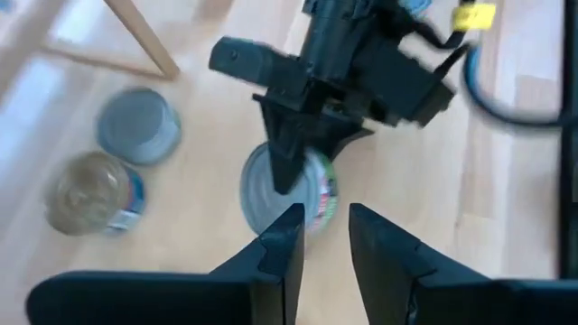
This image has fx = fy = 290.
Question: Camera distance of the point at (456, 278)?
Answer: 5.6 centimeters.

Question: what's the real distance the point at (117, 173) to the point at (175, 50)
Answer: 19.1 centimeters.

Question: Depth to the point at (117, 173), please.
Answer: 29.6 centimeters.

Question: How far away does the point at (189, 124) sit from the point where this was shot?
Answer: 35.4 centimeters.

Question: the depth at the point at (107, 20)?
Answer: 41.5 centimeters.

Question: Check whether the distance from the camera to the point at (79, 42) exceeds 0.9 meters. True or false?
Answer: False.

